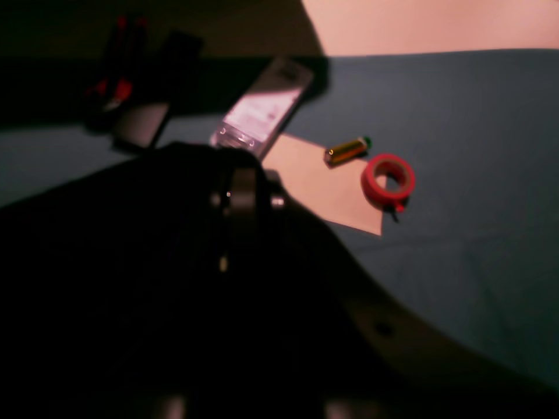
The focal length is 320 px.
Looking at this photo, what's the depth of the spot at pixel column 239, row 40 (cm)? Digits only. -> 35.2
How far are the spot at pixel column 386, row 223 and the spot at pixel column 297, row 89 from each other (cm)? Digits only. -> 15.7
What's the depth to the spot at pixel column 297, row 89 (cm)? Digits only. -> 32.3
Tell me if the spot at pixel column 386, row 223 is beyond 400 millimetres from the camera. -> no
